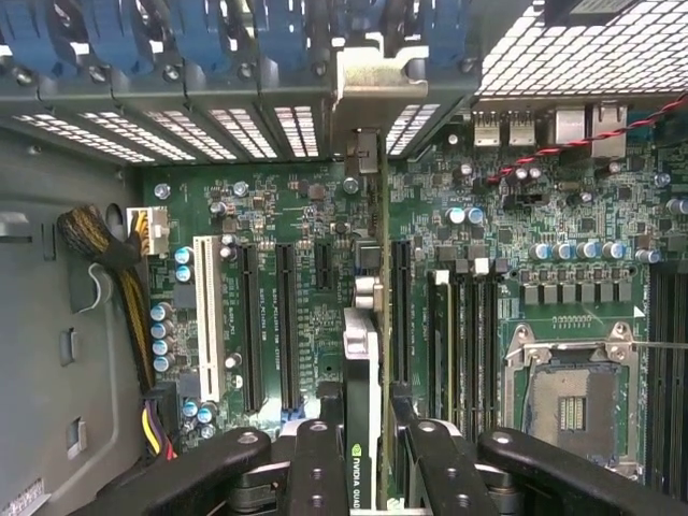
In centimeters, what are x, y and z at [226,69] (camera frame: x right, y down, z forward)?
(-3.1, -5.2, 11.2)

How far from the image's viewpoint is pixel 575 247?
23.1 centimetres

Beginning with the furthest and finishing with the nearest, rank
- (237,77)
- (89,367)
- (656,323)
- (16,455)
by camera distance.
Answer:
(656,323) > (89,367) > (16,455) > (237,77)

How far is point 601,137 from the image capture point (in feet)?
0.566

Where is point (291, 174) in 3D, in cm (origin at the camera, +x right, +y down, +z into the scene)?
(-2.7, -4.7, 22.6)

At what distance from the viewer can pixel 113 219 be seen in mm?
209

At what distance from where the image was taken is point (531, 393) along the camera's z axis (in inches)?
9.22

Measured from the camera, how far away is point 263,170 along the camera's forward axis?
22.5cm

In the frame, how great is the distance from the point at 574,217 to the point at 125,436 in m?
0.263

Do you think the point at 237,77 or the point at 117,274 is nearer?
the point at 237,77

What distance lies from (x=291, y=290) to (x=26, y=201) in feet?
0.399

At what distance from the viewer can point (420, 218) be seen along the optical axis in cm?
22.8

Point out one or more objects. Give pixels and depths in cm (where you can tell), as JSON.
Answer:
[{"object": "graphics card", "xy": [364, 356]}, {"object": "motherboard", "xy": [302, 215], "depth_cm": 22.7}, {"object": "processor socket", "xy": [570, 403], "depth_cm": 23.5}]

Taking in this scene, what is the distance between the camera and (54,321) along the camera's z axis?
16.2cm

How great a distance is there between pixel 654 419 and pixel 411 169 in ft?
0.648

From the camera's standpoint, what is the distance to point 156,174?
8.80 inches

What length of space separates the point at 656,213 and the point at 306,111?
0.208 meters

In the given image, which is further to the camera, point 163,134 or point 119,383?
point 119,383
